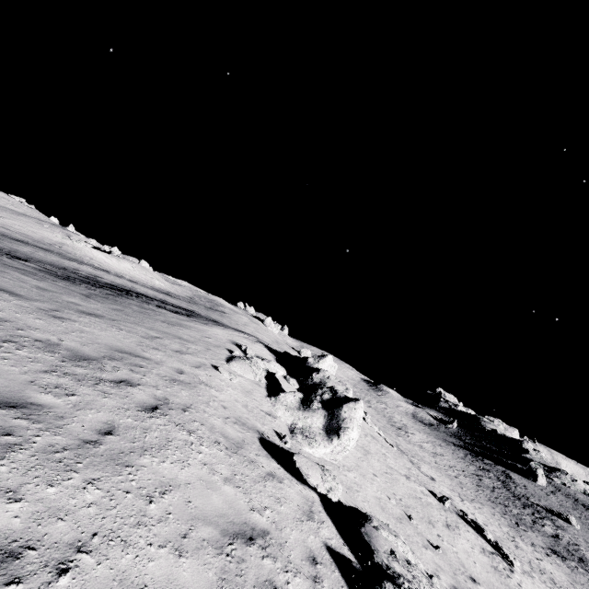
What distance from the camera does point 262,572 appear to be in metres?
4.18

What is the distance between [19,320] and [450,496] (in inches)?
1231

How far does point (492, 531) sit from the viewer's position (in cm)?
2238

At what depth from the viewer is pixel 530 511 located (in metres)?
41.8

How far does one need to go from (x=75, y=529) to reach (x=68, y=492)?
50 centimetres

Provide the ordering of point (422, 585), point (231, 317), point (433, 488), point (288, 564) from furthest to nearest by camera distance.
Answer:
point (231, 317)
point (433, 488)
point (422, 585)
point (288, 564)

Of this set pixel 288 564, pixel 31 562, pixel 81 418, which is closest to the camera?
pixel 31 562

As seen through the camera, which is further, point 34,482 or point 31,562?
point 34,482

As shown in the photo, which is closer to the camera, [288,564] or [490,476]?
[288,564]

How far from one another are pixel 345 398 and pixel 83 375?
9449 mm

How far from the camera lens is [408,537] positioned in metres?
9.95

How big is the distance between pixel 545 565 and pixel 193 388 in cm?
3043

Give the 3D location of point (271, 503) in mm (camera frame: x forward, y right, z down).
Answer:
(5844, -466, 4155)

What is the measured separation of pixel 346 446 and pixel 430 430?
248 feet

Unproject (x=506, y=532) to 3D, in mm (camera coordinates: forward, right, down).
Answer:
(25438, 18323, 20549)

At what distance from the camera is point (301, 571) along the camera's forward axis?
4.65m

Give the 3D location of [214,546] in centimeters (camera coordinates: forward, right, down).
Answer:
(408, -110, 349)

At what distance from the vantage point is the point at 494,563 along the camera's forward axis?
1377 cm

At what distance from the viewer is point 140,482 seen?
425 cm

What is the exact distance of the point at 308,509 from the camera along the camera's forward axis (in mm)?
6609

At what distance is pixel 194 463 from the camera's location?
5457mm

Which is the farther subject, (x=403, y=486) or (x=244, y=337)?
(x=244, y=337)

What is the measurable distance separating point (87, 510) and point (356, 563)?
5.30 metres
